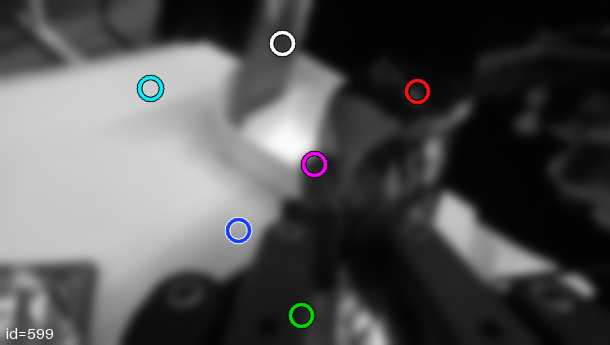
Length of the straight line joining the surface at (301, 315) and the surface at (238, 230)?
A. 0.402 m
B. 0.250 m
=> B. 0.250 m
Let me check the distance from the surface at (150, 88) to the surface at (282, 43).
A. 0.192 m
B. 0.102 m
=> A. 0.192 m
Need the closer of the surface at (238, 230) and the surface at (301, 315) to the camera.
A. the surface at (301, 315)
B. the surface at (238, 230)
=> A. the surface at (301, 315)
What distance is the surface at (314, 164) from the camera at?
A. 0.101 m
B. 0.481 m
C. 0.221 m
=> A. 0.101 m
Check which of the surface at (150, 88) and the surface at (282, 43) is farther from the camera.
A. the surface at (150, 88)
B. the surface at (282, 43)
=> A. the surface at (150, 88)
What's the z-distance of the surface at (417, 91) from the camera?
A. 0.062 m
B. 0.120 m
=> B. 0.120 m
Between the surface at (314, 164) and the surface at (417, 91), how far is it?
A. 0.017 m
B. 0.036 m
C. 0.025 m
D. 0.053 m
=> D. 0.053 m
